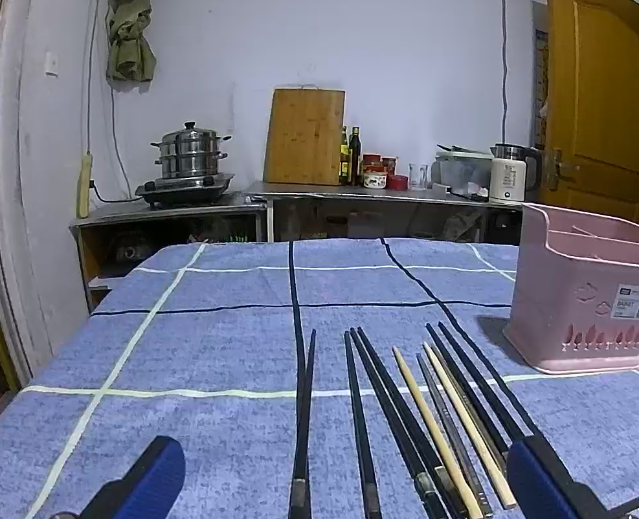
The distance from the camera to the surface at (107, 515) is 0.06 m.
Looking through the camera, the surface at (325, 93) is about 1.65 m away.
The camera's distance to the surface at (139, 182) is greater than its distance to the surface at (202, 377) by 1.41 m.
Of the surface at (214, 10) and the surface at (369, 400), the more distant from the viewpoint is the surface at (214, 10).
